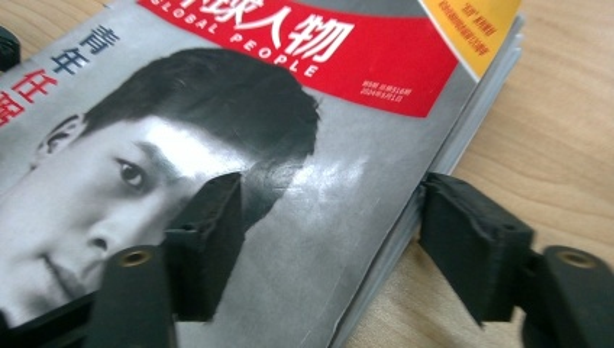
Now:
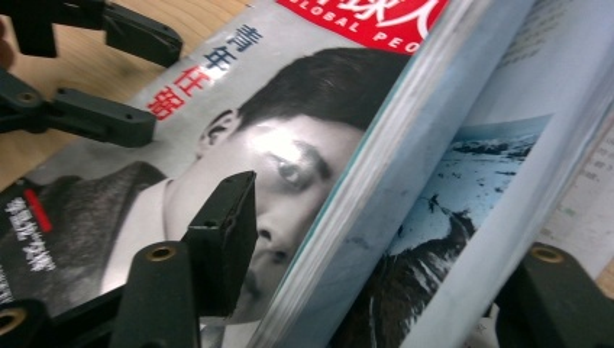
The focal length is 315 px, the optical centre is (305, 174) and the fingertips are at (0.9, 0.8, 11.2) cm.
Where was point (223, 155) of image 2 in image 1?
[62, 164]
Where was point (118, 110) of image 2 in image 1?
out of view
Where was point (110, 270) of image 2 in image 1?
out of view
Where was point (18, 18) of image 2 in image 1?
out of view
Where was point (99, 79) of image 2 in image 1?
out of view
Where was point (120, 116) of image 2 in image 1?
out of view
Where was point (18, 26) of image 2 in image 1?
out of view
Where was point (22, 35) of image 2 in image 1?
out of view
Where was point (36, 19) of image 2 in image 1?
out of view
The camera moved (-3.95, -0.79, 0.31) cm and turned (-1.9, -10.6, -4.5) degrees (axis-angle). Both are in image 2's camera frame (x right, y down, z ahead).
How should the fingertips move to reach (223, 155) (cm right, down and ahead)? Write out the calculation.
Same point in image 1: (62, 164)
Lens distortion: small
Without the rotation = (62, 164) rotated by (1.9, 10.6, 4.5) degrees = (145, 140)
Disparity in x = 145 - 223 = -78 px
Pixels from centre = 145 - 305 = -160 px
Depth = (focal length · move right - pixels from centre · move ahead) / disparity = (315 · (-3.95) - (-160) · 0.31) / (-78) = (-1244.25 - (-49.6)) / (-78) = -1194.65 / (-78) = 15.3 cm
Right of the camera = (x - centre x) · depth / focal length = (223 - 305) · 15.3 / 315 = -4.0 cm
Down from the camera = (y - centre y) · depth / focal length = (155 - 174) · 15.3 / 315 = -0.9 cm
From the fingertips = (right, down, depth) - fingertips = (-4.0, -0.9, 15.3) - (0.9, 0.8, 11.2) = (-4.9, -1.7, 4.1) cm
If I closed now, would that point be between the fingertips? no
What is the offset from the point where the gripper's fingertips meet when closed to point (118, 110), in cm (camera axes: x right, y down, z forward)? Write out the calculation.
Same point in image 1: out of view, so can't triangulate
Estimated depth ≈ 13.9 cm
Right of the camera ≈ -8.4 cm
Down from the camera ≈ -2.8 cm
From the fingertips = (right, down, depth) - fingertips = (-8.4, -2.8, 13.9) - (0.9, 0.8, 11.2) = (-9.3, -3.6, 2.7) cm
If I closed now, would that point be between the fingertips? no
